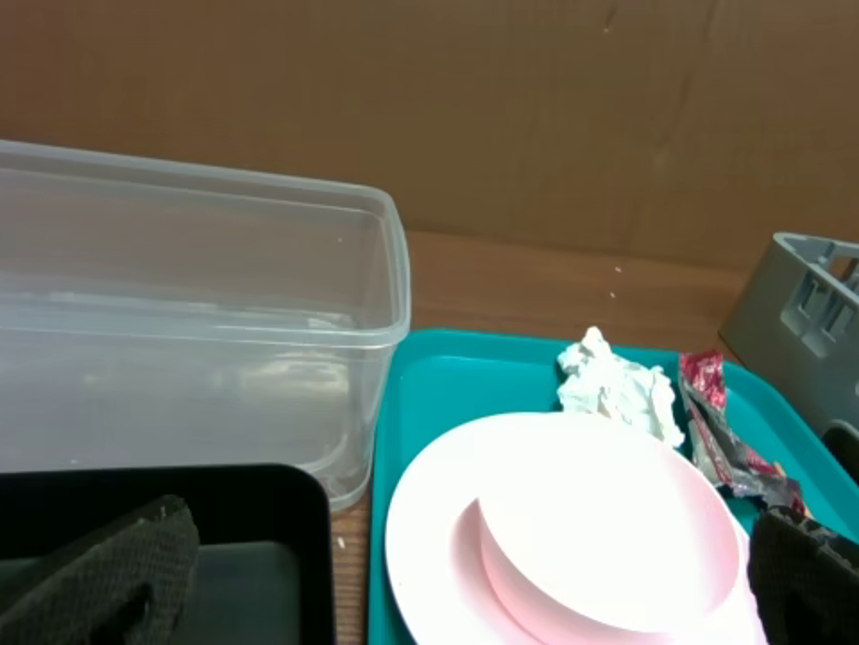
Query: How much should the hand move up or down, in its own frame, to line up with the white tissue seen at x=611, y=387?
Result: 13.1 cm down
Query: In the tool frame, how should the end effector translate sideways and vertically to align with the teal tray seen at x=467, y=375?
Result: 0.6 cm left; 14.0 cm down
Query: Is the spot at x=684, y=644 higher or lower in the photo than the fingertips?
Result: lower
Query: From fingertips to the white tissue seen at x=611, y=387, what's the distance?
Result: 29.7 cm
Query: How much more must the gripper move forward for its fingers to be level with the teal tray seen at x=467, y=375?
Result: 28.2 cm
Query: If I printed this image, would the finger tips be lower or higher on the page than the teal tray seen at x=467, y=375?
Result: lower
